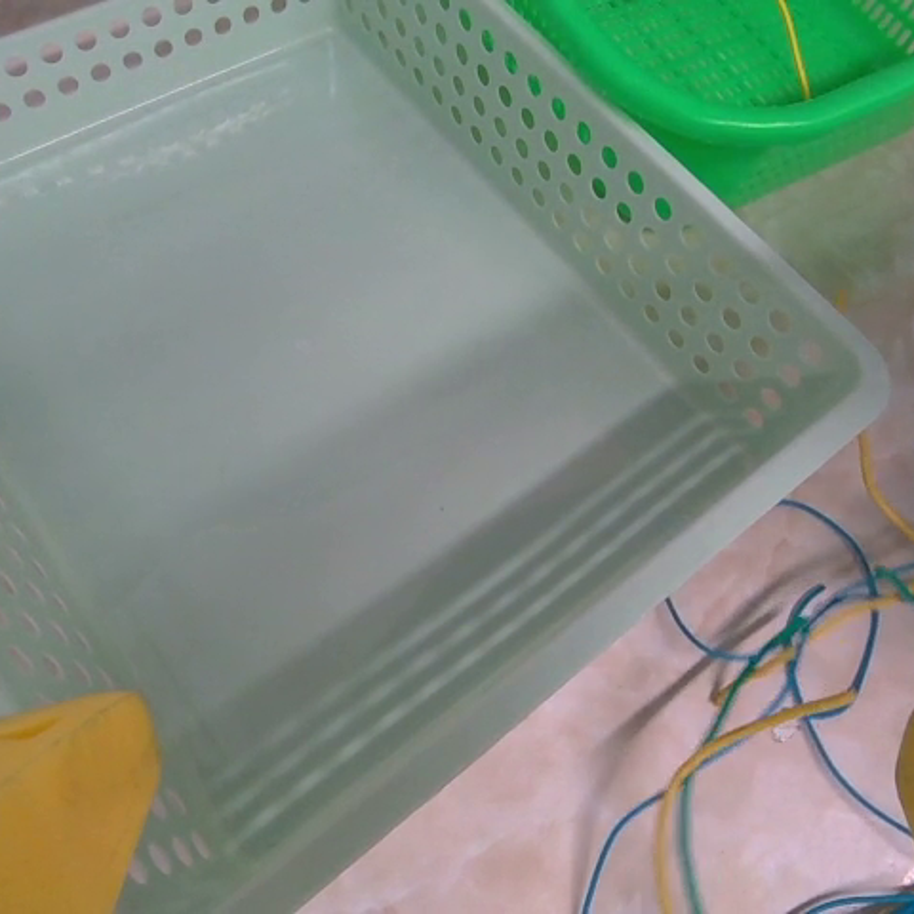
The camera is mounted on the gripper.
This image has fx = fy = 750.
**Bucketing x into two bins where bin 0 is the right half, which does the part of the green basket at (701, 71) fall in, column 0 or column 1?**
Column 0

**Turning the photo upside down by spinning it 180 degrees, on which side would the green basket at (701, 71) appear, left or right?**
Left

